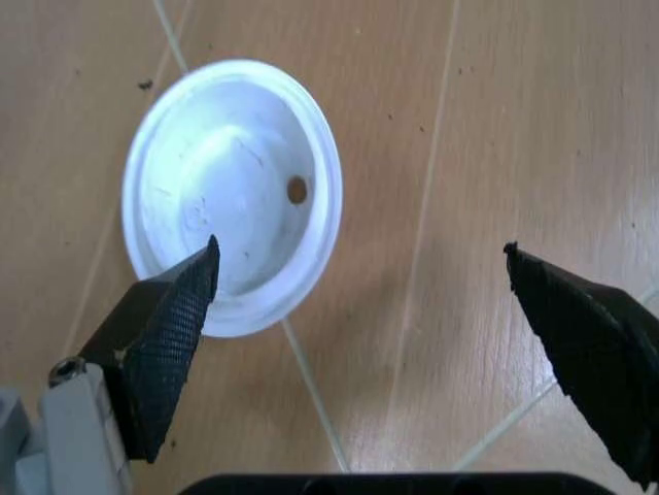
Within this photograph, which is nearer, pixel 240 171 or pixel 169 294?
pixel 169 294

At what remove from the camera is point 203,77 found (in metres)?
0.163

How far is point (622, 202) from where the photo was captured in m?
0.177

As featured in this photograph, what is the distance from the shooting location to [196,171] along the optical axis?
0.167 m

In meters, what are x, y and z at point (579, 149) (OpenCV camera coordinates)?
(0.139, -0.042, 0.181)

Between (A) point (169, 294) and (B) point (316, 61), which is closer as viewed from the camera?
(A) point (169, 294)

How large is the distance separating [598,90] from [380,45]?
128 mm

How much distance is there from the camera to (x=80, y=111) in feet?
0.555

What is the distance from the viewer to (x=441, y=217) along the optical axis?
170mm

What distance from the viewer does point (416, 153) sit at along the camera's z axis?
175mm

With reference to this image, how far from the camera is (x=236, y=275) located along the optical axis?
15.6 centimetres

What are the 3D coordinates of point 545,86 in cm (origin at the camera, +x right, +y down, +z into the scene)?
(12.4, -7.0, 18.7)

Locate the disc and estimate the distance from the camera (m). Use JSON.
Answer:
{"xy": [232, 191], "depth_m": 0.163}

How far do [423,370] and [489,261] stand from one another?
0.054 metres

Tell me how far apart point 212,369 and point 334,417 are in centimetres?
5.8

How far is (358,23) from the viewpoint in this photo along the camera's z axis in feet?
0.614

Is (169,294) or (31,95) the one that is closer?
(169,294)

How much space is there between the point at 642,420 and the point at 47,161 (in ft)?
0.776
